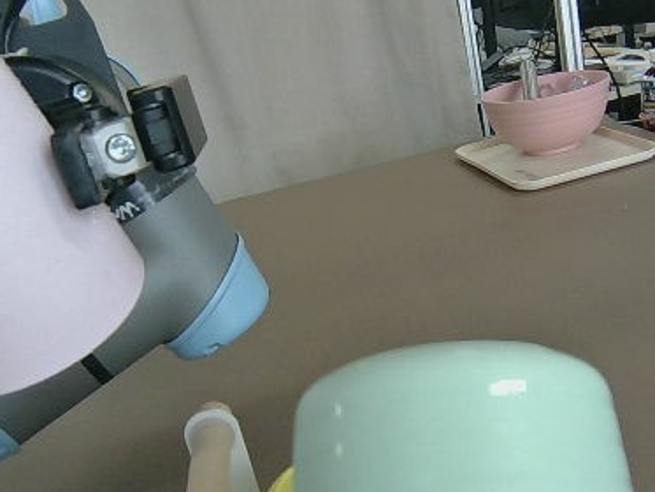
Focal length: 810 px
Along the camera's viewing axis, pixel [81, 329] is 10.6 inches out.
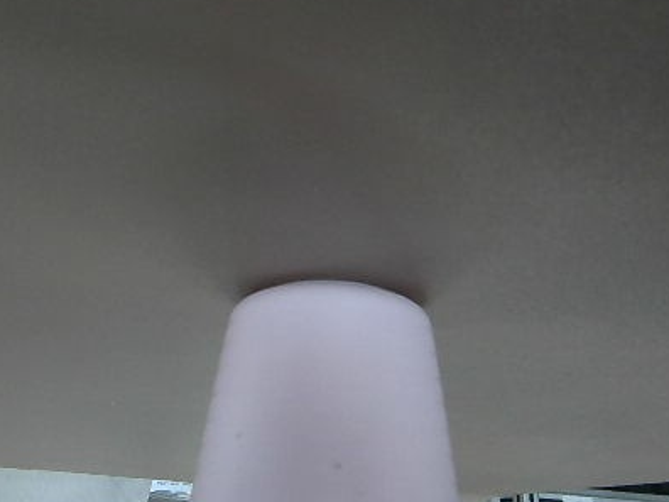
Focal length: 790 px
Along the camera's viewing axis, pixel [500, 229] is 7.0 inches out.
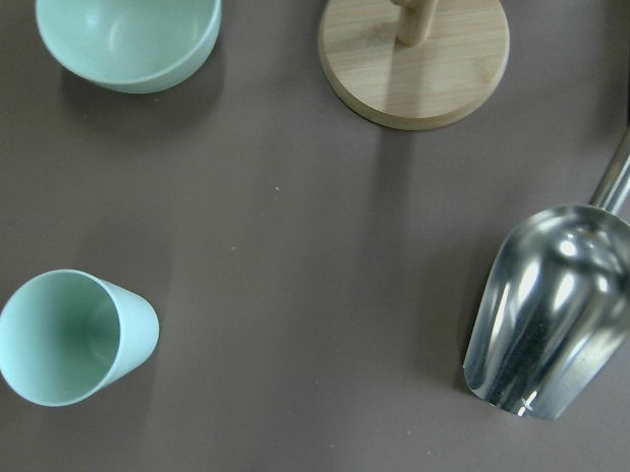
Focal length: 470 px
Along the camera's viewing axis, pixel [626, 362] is 13.0 inches out.
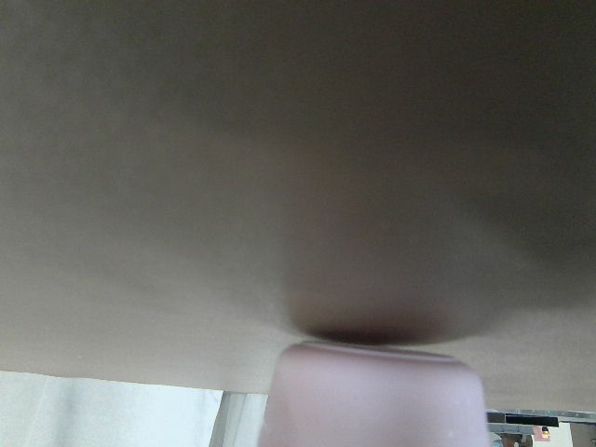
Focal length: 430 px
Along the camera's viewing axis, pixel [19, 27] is 1.2 inches out.
